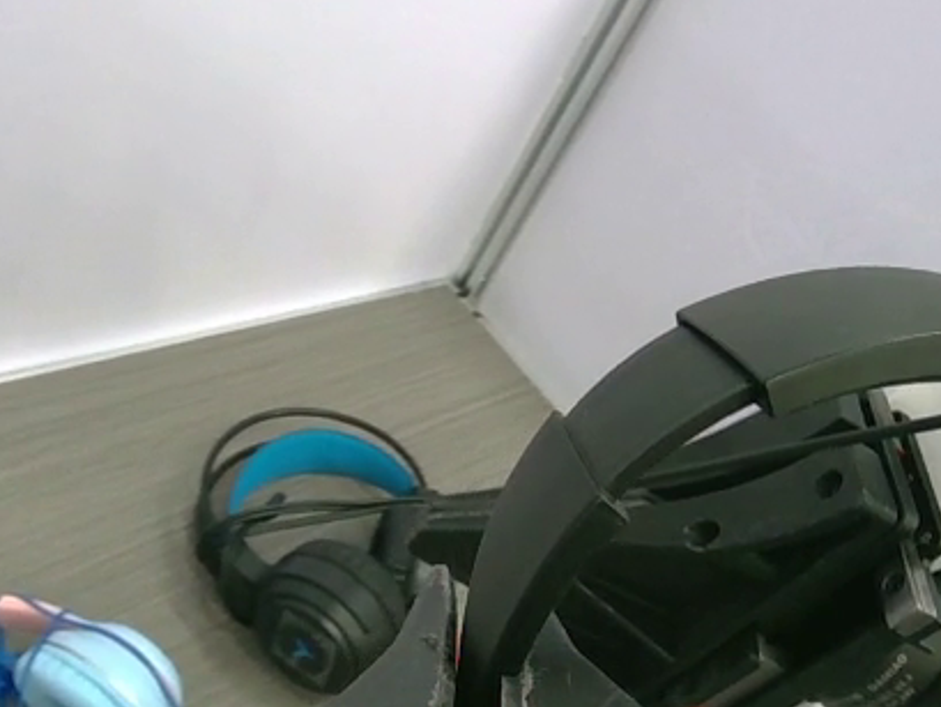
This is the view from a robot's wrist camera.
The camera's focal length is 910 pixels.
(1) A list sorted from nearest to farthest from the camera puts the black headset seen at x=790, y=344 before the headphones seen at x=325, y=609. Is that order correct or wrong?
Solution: correct
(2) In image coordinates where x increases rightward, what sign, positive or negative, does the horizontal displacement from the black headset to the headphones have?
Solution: negative
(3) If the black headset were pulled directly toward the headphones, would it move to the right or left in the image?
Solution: left
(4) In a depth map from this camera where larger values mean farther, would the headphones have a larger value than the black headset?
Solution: yes
